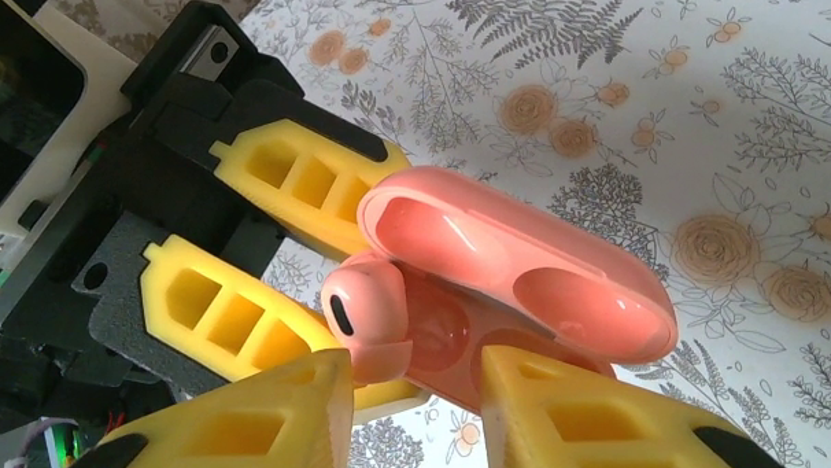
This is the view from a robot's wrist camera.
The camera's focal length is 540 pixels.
If the image were rotated 180 degrees, which side of the wallpaper at (593, 26) would the lid at (431, 218) be on, right or left?

Right

Splitting the picture with one vertical line so the wallpaper at (593, 26) and the lid at (431, 218) land on different sides, which side gets the lid at (431, 218): left or right?

Left

